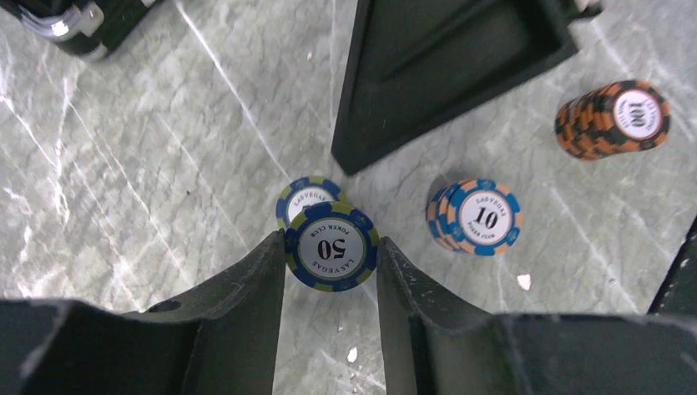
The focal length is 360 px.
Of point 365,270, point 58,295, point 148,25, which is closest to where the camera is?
point 365,270

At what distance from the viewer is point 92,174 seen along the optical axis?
7.66 inches

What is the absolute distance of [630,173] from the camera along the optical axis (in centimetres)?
22.1

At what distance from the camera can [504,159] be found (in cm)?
21.5

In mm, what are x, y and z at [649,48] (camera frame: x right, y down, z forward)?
(197, -98, 234)

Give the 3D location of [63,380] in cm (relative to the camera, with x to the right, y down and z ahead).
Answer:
(-2.7, 1.7, 3.4)

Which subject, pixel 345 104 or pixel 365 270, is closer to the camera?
pixel 345 104

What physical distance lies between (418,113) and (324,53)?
0.12 metres

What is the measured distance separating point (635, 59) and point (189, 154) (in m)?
0.28

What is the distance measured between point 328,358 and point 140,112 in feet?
0.56

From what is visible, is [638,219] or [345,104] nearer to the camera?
[345,104]

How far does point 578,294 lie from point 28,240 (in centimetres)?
30.6

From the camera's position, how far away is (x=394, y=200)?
0.21m

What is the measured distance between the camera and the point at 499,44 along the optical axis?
4.11 inches

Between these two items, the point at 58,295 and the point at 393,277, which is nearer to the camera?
the point at 393,277

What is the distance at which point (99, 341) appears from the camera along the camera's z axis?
3.8 centimetres

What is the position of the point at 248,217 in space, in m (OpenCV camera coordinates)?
(-0.055, 0.011, 0.199)

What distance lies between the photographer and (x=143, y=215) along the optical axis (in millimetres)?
194

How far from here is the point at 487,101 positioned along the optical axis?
108 millimetres

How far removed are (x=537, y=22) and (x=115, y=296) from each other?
0.721ft

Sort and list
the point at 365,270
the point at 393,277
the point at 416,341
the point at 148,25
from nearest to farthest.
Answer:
the point at 416,341, the point at 393,277, the point at 365,270, the point at 148,25

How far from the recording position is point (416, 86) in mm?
114

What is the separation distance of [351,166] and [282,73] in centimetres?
11.1
